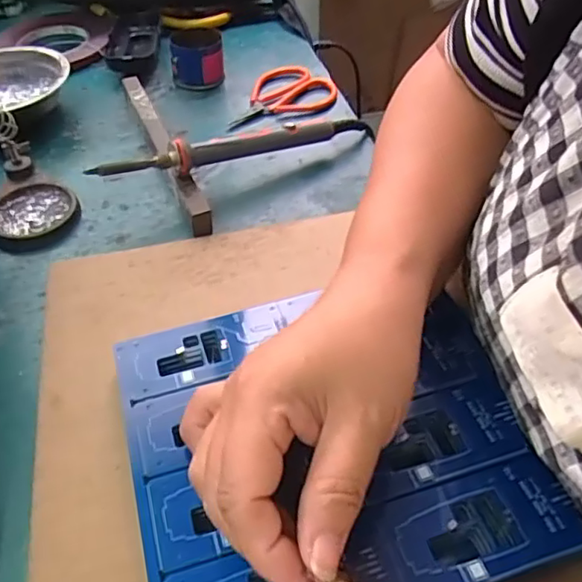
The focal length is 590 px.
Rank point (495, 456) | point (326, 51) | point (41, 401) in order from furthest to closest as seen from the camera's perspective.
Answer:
point (326, 51)
point (41, 401)
point (495, 456)

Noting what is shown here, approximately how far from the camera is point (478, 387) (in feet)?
1.03

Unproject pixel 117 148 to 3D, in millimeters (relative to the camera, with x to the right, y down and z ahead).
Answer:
(-150, -122, 483)

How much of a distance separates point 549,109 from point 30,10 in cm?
64.5

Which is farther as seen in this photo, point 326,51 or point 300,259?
point 326,51

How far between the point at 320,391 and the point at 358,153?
0.32 m

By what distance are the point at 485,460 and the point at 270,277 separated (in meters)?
0.17

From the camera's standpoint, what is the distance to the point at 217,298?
37.6 centimetres

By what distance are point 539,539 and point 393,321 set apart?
4.32 inches

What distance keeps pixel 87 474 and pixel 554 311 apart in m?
0.23

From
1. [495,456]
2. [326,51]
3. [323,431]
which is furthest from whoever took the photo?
[326,51]

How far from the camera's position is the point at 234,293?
380mm

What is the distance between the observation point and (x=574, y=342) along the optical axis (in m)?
0.21

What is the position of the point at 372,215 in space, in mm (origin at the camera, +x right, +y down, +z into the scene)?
(39, -37, 288)

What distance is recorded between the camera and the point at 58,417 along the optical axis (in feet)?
1.04

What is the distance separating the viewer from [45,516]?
0.928ft

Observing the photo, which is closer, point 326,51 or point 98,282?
point 98,282

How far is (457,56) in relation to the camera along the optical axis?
1.047ft

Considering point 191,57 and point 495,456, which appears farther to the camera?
point 191,57

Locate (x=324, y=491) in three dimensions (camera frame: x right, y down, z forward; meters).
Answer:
(0.011, 0.069, 0.218)

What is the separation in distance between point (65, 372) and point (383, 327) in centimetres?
19.5

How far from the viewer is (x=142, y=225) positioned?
42.6 cm

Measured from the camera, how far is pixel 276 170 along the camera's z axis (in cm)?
47.7
